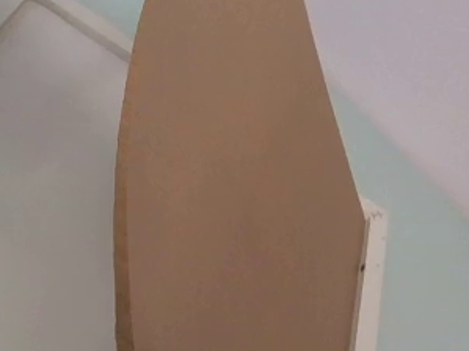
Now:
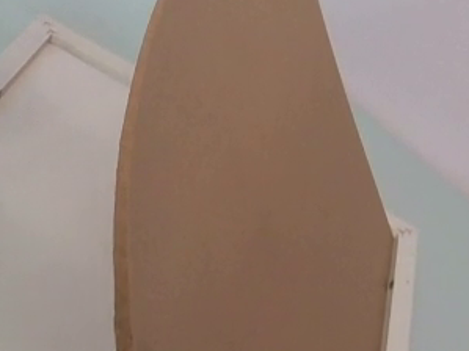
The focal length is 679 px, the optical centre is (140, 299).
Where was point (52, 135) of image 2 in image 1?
[34, 97]
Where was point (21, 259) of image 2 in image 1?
[2, 228]
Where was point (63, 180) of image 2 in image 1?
[45, 147]
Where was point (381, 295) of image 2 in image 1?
[355, 278]
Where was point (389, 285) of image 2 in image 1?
[361, 269]
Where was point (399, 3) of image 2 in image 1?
out of view
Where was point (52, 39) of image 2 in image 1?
out of view
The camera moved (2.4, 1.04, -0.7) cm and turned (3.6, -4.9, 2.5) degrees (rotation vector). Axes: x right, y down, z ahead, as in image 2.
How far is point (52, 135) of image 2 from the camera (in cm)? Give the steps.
In image 1: (34, 97)
Lens distortion: small
Corrected for the turn = (34, 97) rotated by (-3.6, 4.9, -2.5) degrees = (87, 148)
Disparity in x = 87 - 52 = 35 px
Pixels from centre = 87 - 140 = -53 px
Depth = (focal length * move right - pixels from centre * move ahead) / disparity = (679 * 2.4 - (-53) * (-0.7)) / 35 = (1629.6 - 37.1) / 35 = 1592.5 / 35 = 45.5 cm
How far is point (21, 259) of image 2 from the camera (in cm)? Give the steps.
In image 1: (2, 228)
Lens distortion: small
Corrected for the turn = (2, 228) rotated by (-3.6, 4.9, -2.5) degrees = (60, 276)
Disparity in x = 60 - 21 = 39 px
Pixels from centre = 60 - 140 = -80 px
Depth = (focal length * move right - pixels from centre * move ahead) / disparity = (679 * 2.4 - (-80) * (-0.7)) / 39 = (1629.6 - 56) / 39 = 1573.6 / 39 = 40.3 cm
